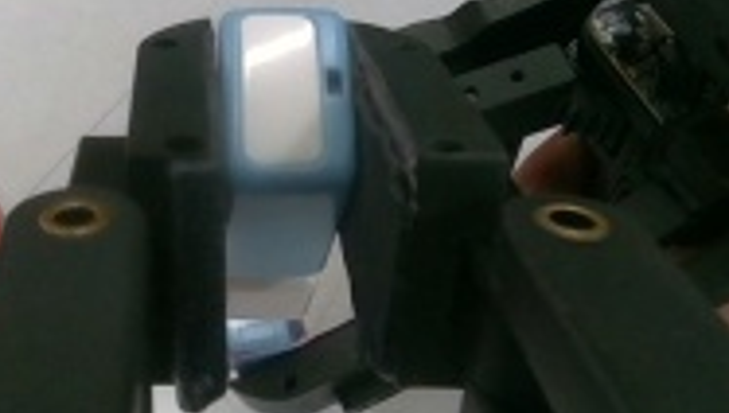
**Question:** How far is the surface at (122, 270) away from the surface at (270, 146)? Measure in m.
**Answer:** About 0.034 m

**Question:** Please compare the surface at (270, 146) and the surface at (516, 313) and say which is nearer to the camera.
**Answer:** The surface at (516, 313)

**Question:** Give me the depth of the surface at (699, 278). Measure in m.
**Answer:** About 0.160 m

